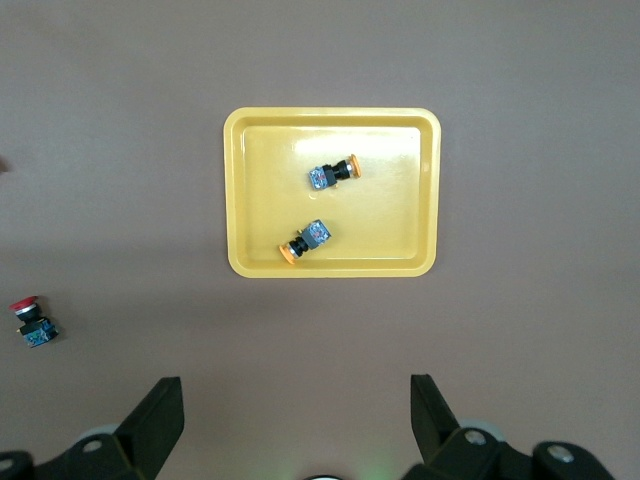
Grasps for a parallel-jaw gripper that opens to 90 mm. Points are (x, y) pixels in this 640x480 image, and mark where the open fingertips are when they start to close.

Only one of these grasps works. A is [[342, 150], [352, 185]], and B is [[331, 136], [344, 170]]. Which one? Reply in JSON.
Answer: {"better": "A", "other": "finger_hits_object"}

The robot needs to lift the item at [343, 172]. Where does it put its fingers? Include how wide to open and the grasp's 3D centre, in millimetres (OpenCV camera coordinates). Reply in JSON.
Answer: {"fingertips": [[329, 158], [340, 188]], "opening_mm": 51, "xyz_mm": [20, -108, 616]}

